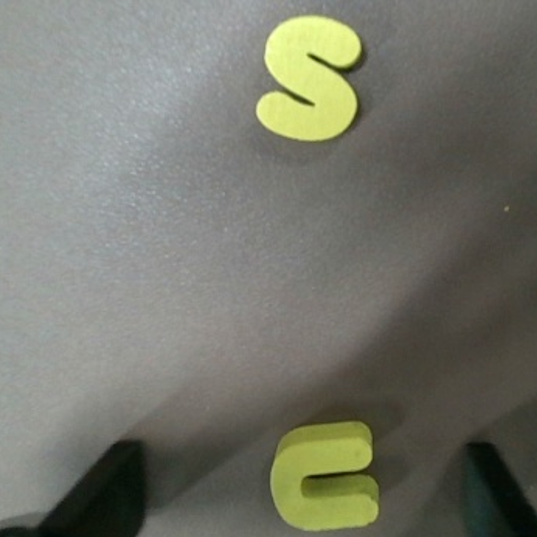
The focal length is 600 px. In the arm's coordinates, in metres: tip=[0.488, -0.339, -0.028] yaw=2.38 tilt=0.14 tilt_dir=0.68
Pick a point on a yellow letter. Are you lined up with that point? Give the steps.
Yellow letter: at (308, 45)
Spot straight below the gripper: (303, 457)
Offset right in the image ≈ 0.007 m
Offset up in the image ≈ 0.106 m
Image right, in the arm's axes = (cos(yaw), sin(yaw)) = (cos(2.38), sin(2.38)) = (-0.724, 0.690)
Image up, in the arm's axes = (-sin(yaw), cos(yaw)) = (-0.690, -0.724)
Move = offset right × image right + offset up × image up = 0.007 × (-0.724, 0.690) + 0.106 × (-0.690, -0.724) = (-0.078, -0.072) m
Goal = tip + move = (0.488, -0.339) + (-0.078, -0.072) = (0.410, -0.411) m
Length of the move = √((-0.078)² + (-0.072)²) = 0.106 m
Lined up (within 0.02 m)? 0.106 ≥ 0.02, so no
